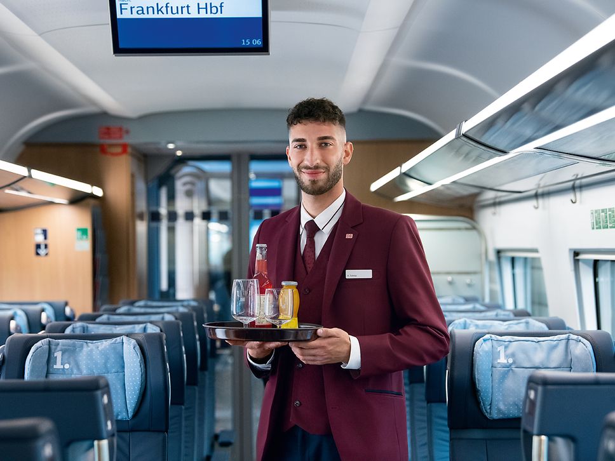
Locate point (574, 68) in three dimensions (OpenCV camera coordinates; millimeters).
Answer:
(952, -579, 2383)

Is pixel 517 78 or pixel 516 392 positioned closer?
pixel 516 392

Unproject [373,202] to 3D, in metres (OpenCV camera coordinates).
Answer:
(0.85, -0.36, 8.66)

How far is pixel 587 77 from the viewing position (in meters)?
2.48

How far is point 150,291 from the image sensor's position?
9.71 meters

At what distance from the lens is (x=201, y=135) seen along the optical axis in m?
8.66

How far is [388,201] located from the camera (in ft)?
28.8

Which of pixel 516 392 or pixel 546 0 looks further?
pixel 546 0

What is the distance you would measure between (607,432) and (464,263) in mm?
7362

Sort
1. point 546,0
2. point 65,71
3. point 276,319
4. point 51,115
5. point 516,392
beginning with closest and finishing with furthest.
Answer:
point 276,319, point 516,392, point 546,0, point 65,71, point 51,115

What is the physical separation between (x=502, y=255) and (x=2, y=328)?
520cm

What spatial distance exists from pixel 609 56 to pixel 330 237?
1.11 metres

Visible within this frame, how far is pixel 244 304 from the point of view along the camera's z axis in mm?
2141

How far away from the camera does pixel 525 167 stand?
4621 millimetres

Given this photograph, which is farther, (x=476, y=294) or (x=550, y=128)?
(x=476, y=294)

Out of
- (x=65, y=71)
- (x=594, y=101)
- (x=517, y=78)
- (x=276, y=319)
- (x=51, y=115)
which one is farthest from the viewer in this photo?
(x=51, y=115)

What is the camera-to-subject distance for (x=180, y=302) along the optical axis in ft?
22.2

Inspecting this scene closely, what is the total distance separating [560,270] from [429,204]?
10.6 ft

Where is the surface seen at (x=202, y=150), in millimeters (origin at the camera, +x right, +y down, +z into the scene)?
(-1478, -1136, 9453)

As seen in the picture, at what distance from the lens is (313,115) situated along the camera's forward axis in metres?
2.10

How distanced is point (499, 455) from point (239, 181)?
6.79m

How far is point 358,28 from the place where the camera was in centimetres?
536

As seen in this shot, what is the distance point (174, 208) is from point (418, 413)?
5.51 metres
